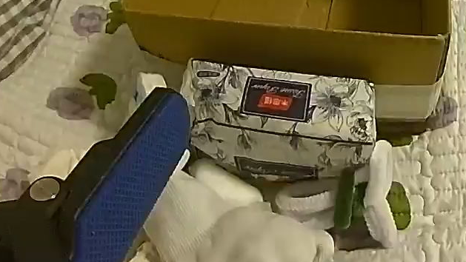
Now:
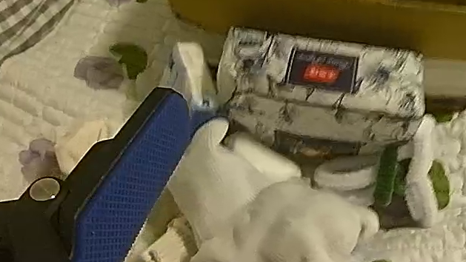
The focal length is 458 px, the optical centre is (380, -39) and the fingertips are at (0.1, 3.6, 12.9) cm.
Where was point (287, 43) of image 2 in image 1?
[242, 73]
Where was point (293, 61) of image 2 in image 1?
[248, 90]
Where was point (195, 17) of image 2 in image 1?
[158, 49]
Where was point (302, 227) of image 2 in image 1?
[258, 250]
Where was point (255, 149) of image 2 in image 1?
[218, 176]
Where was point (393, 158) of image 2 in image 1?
[350, 181]
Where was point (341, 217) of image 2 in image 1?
[298, 241]
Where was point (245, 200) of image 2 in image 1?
[206, 226]
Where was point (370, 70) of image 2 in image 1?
[323, 98]
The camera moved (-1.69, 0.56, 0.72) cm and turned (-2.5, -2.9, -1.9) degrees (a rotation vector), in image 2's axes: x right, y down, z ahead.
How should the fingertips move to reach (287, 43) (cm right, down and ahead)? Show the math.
Same point in image 1: (242, 73)
Lens distortion: too large to triangulate
Estimated depth ≈ 25.5 cm
Right of the camera ≈ -5.3 cm
Down from the camera ≈ 4.7 cm
From the fingertips = (right, down, depth) − fingertips = (-5.3, 4.7, 25.5) − (0.1, 3.6, 12.9) = (-5.4, 1.1, 12.6) cm
Between the fingers? no
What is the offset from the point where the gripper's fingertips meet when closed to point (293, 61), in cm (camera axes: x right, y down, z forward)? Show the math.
Same point in image 1: (248, 90)
Lens distortion: too large to triangulate
Estimated depth ≈ 24.6 cm
Right of the camera ≈ -4.9 cm
Down from the camera ≈ 5.5 cm
From the fingertips = (right, down, depth) − fingertips = (-4.9, 5.5, 24.6) − (0.1, 3.6, 12.9) = (-5.0, 1.9, 11.7) cm
Between the fingers? no
